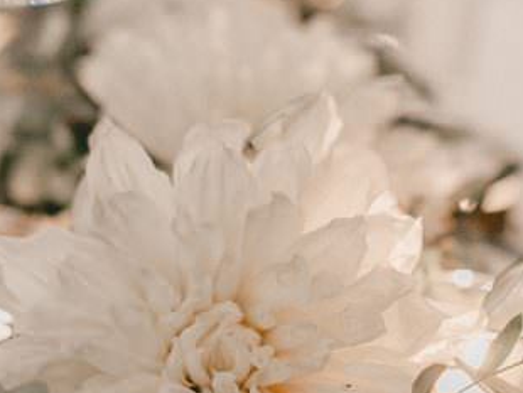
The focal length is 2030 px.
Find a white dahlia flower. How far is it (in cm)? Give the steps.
Pixel: (231, 309)
Endpoints: (4, 240), (412, 378)
Size in the image = √((412 − 4)² + (378 − 240)²) = 431 px
Physical size ≈ 14.4 cm
Distance from the camera = focal length × physical size / size in the image = 2030 × 14.4 / 431 = 67.8 cm
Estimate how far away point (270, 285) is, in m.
0.677
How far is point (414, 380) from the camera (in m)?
0.690
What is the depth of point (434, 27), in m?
1.490
